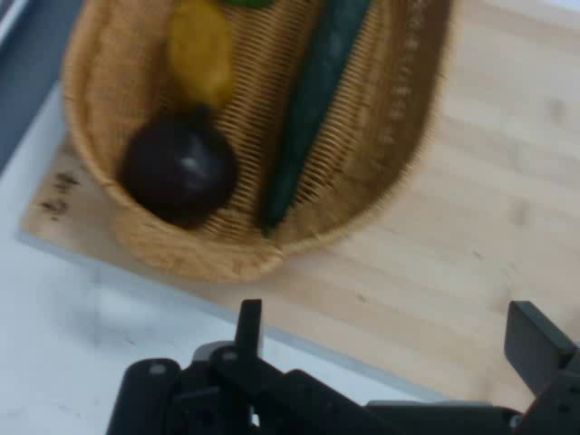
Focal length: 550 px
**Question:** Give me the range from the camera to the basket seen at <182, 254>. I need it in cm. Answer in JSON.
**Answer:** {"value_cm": 37.9}

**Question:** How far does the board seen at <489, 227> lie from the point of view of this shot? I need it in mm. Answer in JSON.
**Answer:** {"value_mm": 451}

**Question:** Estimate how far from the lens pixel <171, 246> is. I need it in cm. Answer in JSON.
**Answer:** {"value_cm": 38.0}

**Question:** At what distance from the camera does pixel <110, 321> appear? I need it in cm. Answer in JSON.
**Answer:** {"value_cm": 42.9}

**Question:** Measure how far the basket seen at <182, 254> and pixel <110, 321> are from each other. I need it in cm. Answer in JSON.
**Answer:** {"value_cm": 10.0}

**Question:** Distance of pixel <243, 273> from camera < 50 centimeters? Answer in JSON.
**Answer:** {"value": true}

